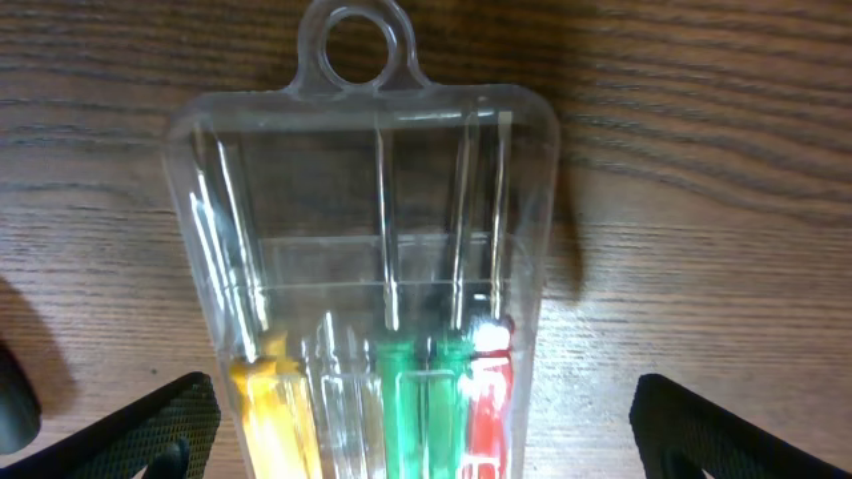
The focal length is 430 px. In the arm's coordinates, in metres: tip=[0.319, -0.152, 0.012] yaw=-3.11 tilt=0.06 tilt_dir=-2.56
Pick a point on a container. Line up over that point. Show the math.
Container: pixel (362, 192)
Going straight down, the gripper lands at: (419, 367)
Error right in the image ≈ -0.013 m
Error up in the image ≈ 0.040 m
Image right, in the arm's axes = (cos(yaw), sin(yaw)) = (cos(-3.11), sin(-3.11)) = (-1.000, -0.032)
Image up, in the arm's axes = (-sin(yaw), cos(yaw)) = (0.032, -1.000)
Move = error right × image right + error up × image up = -0.013 × (-1.000, -0.032) + 0.040 × (0.032, -1.000) = (0.014, -0.040) m
Goal = tip + move = (0.319, -0.152) + (0.014, -0.040) = (0.333, -0.192) m
Length of the move = √(0.014² + (-0.040)²) = 0.042 m
Lined up to begin with (within 0.02 m)? 0.042 ≥ 0.02, so no
